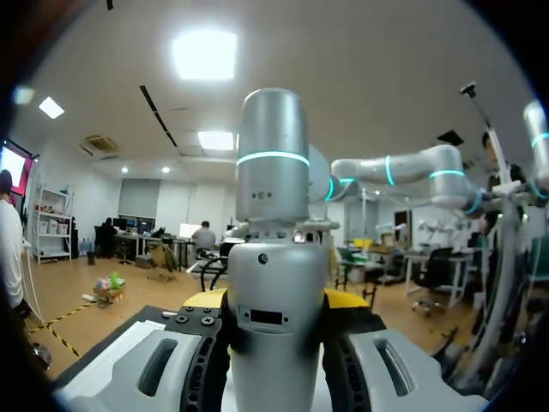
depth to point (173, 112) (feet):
6.5
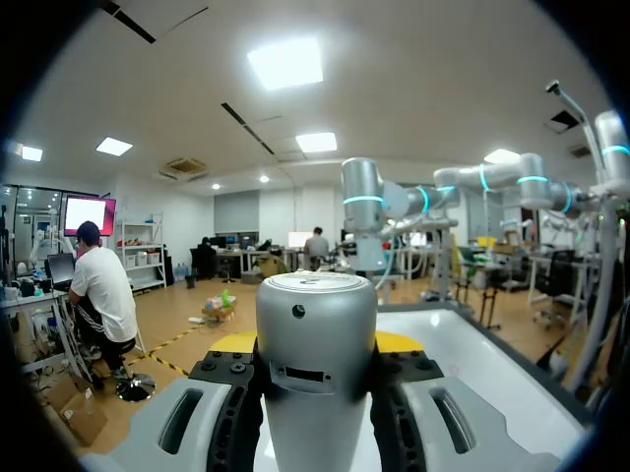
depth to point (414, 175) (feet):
14.6
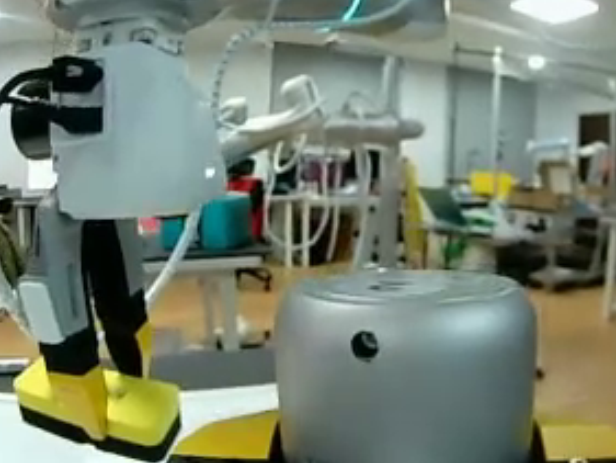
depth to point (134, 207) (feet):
0.6
